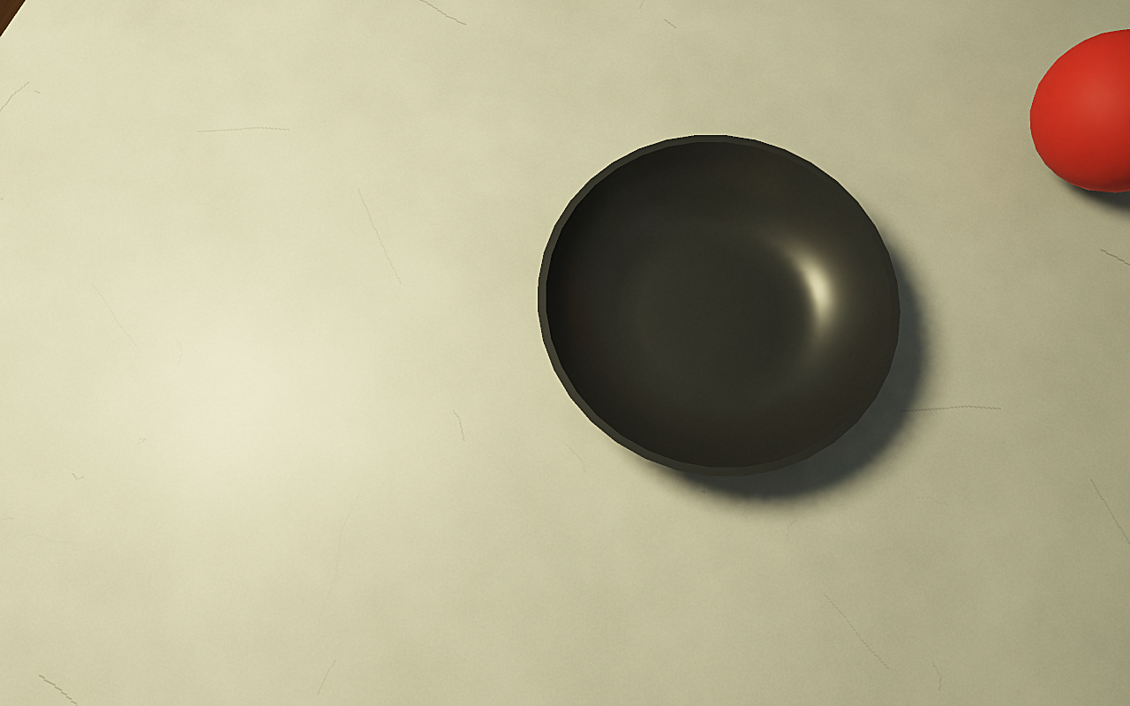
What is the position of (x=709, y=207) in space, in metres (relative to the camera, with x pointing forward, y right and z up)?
(0.369, 0.056, 0.057)

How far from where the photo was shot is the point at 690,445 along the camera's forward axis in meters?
0.34

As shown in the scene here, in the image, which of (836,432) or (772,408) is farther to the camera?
(772,408)

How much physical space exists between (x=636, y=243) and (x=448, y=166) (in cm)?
8.3

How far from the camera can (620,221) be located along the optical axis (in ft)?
1.19

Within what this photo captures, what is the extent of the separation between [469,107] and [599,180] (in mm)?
75

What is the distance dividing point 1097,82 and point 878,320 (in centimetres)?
11.4

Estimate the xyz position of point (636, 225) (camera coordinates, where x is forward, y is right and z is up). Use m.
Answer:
(0.366, 0.028, 0.049)

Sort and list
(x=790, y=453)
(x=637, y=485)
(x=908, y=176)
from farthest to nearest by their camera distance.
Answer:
(x=908, y=176) → (x=637, y=485) → (x=790, y=453)

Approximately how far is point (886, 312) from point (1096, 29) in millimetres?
175

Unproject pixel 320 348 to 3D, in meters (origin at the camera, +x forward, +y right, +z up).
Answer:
(0.361, -0.093, 0.002)

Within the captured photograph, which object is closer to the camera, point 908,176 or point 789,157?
point 789,157

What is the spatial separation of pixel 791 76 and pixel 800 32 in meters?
0.02

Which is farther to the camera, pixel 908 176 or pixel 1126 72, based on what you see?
pixel 908 176

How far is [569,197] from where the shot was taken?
37.8 cm

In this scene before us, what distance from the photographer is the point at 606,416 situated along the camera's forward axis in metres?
0.33

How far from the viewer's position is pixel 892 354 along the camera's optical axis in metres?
0.33

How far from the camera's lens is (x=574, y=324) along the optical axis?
1.144ft

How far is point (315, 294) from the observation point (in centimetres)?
36.7

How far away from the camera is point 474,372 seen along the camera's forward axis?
1.174ft

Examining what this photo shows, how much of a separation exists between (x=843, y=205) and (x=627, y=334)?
9.3 centimetres

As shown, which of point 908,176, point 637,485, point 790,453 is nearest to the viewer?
point 790,453

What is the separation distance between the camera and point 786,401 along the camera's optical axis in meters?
0.35
